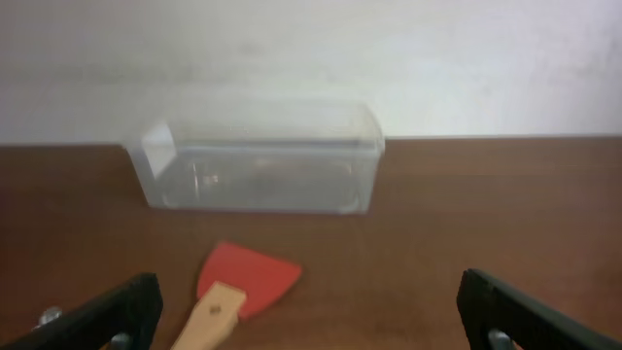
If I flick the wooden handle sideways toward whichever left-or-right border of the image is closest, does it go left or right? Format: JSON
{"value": "left"}
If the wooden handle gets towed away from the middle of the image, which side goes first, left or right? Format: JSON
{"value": "left"}
